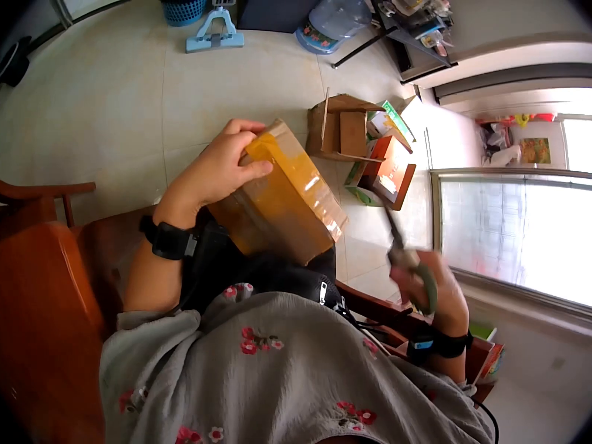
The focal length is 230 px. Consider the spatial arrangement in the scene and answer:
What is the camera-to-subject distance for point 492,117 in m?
1.58

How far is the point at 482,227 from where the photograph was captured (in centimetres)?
112.6

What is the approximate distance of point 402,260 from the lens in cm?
24.3

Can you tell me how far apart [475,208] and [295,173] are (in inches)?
58.29

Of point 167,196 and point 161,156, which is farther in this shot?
point 161,156

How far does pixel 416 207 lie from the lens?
1.51m

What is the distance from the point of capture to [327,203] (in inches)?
12.69

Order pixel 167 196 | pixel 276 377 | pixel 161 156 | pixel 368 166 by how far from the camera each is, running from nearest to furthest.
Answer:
pixel 276 377
pixel 167 196
pixel 161 156
pixel 368 166

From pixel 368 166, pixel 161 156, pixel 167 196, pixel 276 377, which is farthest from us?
pixel 368 166

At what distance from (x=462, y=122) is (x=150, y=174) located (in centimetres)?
250.9

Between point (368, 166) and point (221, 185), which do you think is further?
point (368, 166)

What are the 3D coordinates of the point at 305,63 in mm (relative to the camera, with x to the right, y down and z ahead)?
(43, -822, 968)

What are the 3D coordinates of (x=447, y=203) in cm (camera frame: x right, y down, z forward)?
(107.6, -13.6, 136.1)

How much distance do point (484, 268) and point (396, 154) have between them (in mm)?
1043

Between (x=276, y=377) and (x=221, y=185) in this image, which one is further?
(x=221, y=185)

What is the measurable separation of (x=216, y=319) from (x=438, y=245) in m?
1.71

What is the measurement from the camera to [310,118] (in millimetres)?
1009

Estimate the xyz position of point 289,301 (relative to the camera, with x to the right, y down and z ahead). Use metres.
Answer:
(-0.009, 0.109, 0.301)

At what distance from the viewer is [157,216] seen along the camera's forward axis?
8.05 inches

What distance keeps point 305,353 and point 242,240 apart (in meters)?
0.25

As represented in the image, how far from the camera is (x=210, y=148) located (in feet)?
0.76

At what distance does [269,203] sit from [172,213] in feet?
0.42

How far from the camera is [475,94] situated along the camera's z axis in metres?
1.29
